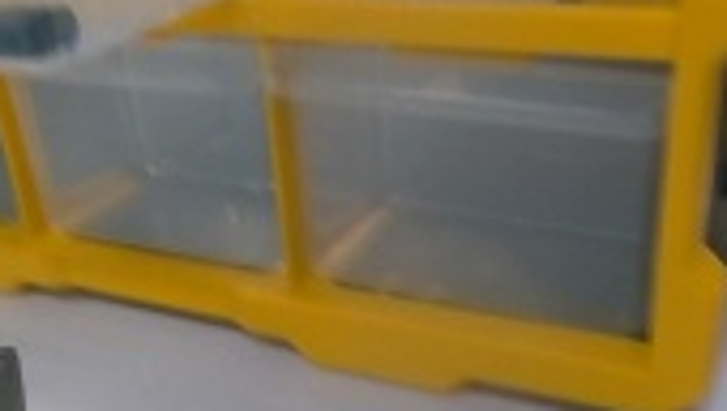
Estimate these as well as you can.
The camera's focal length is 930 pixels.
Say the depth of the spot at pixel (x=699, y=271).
about 0.242 m
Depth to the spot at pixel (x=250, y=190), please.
about 0.314 m
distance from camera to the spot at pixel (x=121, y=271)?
about 0.343 m
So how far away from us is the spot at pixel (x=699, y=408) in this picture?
about 0.271 m
